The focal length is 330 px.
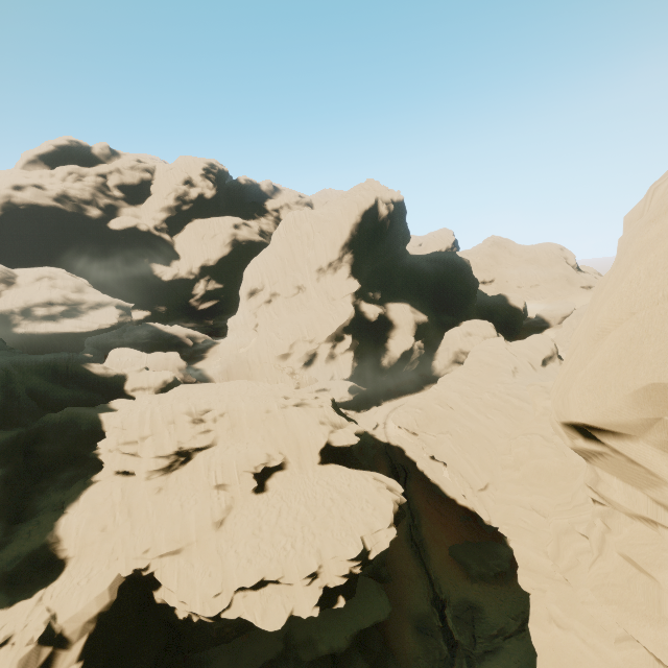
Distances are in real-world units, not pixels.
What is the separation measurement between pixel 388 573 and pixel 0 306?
9072cm

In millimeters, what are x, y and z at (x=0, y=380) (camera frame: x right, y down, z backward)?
(-31654, 4409, -31703)

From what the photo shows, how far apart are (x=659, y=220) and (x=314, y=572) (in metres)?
21.0

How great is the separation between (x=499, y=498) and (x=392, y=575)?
2147 cm

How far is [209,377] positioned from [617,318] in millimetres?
78599

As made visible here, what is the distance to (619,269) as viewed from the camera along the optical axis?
5980mm

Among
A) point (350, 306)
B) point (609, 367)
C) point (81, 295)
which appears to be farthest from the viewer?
point (81, 295)

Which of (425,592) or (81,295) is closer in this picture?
(425,592)

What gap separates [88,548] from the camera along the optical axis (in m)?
21.6

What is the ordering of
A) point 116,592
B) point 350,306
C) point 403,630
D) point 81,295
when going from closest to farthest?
1. point 116,592
2. point 403,630
3. point 350,306
4. point 81,295

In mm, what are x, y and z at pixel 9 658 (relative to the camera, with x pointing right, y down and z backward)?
(-15449, 15449, -15922)

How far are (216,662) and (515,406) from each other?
129 ft

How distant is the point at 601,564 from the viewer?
27.3 feet

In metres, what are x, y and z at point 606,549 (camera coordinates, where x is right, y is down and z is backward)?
(6.74, 5.32, -8.24)

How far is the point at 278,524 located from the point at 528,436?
17.1 metres

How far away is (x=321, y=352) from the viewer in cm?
6788

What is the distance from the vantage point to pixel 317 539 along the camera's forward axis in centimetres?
2033

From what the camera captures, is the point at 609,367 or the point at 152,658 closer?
the point at 609,367

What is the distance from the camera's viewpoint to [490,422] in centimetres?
4209

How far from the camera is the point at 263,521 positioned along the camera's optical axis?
2244cm

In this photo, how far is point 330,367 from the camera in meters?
67.3

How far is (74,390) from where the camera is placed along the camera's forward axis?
137 ft

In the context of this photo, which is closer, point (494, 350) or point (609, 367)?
point (609, 367)
